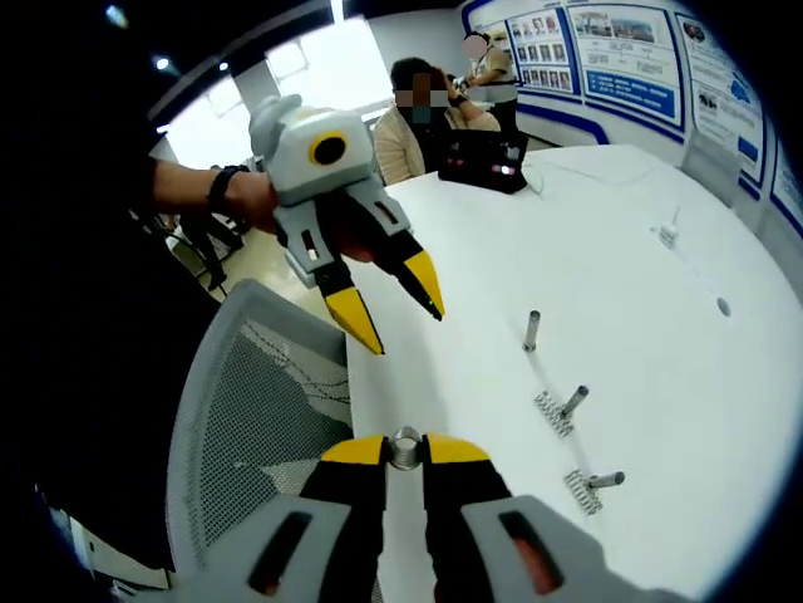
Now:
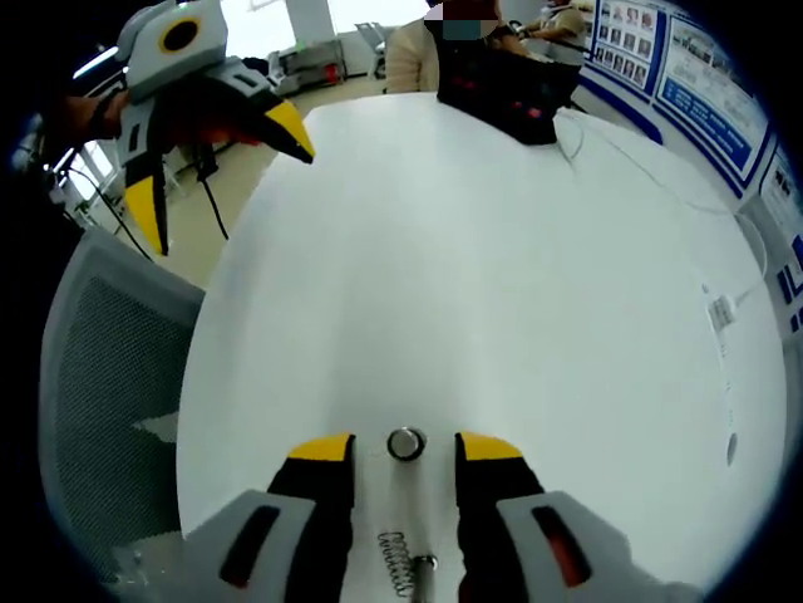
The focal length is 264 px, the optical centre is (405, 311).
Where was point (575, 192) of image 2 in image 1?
[548, 213]
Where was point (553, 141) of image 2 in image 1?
[525, 185]
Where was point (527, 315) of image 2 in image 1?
[548, 281]
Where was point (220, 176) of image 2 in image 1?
[230, 283]
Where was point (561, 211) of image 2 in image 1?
[545, 227]
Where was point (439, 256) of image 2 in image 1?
[494, 269]
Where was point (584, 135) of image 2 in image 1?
[541, 170]
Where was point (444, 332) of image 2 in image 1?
[514, 299]
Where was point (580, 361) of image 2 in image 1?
[584, 291]
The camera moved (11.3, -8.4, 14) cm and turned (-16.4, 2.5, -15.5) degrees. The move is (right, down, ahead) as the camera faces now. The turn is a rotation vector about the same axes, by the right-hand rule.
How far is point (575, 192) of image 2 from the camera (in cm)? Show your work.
In image 1: (548, 213)
Lens distortion: too large to triangulate
Depth by eye ≈ 23.7 cm
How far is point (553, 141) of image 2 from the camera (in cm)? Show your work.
In image 1: (525, 185)
Lens distortion: too large to triangulate
Depth by eye ≈ 28.8 cm
